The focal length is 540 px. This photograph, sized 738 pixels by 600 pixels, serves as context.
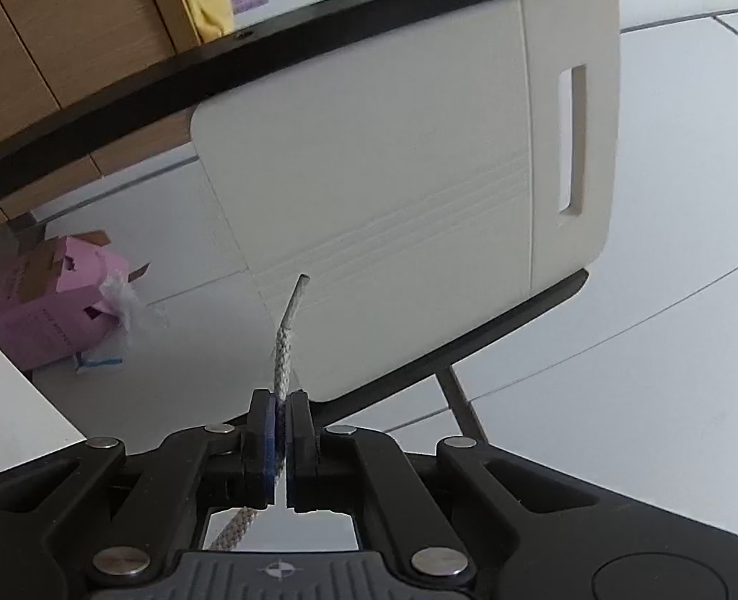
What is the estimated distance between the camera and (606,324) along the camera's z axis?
76.4 cm

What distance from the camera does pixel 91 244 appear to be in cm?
84.1

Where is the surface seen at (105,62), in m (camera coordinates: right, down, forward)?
(-0.268, -0.249, 0.477)

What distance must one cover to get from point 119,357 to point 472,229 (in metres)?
0.615

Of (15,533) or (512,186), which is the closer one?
(15,533)

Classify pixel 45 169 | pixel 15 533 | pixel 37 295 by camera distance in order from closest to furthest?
pixel 15 533 → pixel 45 169 → pixel 37 295

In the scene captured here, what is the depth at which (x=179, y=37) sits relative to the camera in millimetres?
487

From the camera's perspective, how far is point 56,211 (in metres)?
1.033

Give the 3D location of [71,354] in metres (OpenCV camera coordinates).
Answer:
(-0.492, 0.097, 0.805)

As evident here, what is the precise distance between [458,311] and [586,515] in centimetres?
41.2

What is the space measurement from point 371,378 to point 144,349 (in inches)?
19.83

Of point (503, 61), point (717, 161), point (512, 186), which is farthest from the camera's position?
point (717, 161)

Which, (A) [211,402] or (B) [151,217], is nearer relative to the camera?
(A) [211,402]

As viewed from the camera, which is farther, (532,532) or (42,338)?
(42,338)

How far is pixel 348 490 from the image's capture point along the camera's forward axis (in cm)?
9.9

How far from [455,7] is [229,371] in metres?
0.630

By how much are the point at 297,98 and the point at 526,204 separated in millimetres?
226

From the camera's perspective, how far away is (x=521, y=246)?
0.464 metres

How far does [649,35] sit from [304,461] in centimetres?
155.6

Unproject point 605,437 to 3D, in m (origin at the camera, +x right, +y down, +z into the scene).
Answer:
(0.324, 0.184, 0.666)

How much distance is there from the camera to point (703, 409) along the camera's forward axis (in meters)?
0.667

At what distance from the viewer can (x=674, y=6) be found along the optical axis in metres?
1.207

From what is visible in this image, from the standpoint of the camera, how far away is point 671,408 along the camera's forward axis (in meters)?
0.677
